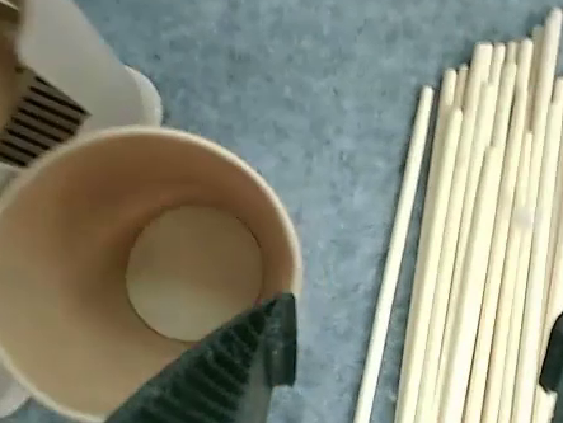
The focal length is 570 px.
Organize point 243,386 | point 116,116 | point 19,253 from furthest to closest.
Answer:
point 116,116
point 19,253
point 243,386

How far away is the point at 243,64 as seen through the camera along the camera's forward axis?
0.24 metres

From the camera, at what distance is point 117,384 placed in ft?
0.54

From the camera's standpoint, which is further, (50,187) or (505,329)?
(505,329)

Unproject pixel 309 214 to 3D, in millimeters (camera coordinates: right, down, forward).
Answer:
(11, 1, 227)

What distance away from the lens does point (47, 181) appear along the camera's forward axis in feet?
0.52

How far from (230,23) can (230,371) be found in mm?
173

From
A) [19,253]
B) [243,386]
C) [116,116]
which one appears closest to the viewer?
[243,386]

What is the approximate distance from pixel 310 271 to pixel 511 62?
0.12 metres

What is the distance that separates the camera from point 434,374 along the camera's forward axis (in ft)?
0.69

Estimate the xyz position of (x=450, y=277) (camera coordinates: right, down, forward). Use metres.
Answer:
(0.065, 0.026, 0.217)

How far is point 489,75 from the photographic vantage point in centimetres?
22.8

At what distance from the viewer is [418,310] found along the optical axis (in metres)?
0.21

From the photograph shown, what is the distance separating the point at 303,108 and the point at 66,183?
102mm

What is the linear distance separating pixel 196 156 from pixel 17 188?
0.05 m

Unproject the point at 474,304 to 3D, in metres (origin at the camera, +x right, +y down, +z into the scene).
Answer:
(0.074, 0.036, 0.214)

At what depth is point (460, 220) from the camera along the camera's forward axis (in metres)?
0.22

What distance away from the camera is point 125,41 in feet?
0.79

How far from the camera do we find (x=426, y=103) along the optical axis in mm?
229

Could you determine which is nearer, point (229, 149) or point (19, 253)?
point (19, 253)

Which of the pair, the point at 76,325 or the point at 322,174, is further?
the point at 322,174

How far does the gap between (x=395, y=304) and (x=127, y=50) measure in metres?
0.15

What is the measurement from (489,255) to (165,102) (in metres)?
0.14
